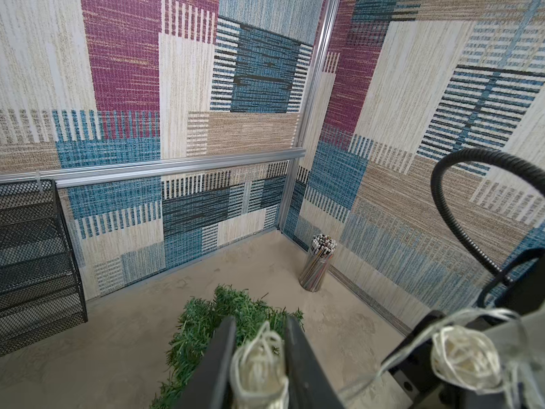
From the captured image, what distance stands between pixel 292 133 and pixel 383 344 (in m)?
0.76

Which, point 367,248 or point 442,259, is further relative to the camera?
point 367,248

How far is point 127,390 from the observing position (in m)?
0.50

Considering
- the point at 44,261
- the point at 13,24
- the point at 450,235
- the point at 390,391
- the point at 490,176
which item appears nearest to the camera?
the point at 13,24

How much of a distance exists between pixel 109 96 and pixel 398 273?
0.94m

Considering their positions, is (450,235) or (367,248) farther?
(367,248)

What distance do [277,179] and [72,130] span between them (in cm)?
72.2

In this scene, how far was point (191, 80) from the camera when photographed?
1.869 ft

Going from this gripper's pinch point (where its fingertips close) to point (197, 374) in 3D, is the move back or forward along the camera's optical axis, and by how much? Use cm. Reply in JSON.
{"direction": "back", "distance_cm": 3.2}

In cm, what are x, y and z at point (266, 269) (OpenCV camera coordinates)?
(-2.7, 23.2, 88.3)

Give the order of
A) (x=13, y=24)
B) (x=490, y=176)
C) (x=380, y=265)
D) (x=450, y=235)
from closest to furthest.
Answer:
(x=13, y=24)
(x=490, y=176)
(x=450, y=235)
(x=380, y=265)

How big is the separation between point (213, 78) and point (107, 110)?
0.888 ft

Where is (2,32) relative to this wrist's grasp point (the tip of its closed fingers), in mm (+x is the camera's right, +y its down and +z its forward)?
(-423, -304, 236)

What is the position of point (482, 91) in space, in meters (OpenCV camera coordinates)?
(0.489, -0.248, 0.553)

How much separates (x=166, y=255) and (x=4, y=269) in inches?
14.89

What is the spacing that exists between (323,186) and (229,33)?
0.60 metres

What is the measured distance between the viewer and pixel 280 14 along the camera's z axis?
2.130 feet

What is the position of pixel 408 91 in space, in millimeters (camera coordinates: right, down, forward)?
(382, -300, 659)

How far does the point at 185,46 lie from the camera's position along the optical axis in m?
0.52

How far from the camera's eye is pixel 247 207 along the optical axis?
0.97 meters

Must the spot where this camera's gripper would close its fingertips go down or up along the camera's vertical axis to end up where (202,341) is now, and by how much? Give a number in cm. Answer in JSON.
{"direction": "down", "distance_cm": 12.8}

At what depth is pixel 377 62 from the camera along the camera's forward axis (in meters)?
0.70

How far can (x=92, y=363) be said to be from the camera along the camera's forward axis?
0.53 meters

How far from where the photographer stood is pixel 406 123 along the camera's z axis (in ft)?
2.23

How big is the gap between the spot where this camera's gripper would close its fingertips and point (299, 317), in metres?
0.55

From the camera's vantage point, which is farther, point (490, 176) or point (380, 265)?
point (380, 265)

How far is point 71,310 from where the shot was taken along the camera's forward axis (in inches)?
20.78
